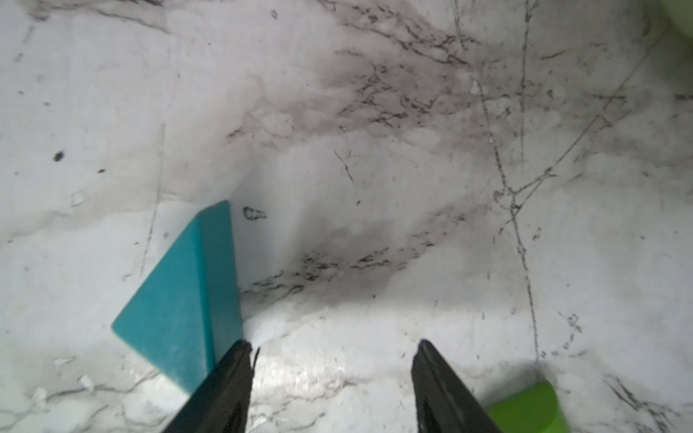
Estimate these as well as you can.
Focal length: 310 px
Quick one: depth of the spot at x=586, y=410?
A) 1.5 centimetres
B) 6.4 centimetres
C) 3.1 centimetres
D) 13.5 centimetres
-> D
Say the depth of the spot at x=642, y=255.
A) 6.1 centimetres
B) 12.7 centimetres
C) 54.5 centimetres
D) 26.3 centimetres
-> B
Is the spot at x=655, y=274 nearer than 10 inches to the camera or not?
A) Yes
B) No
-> A
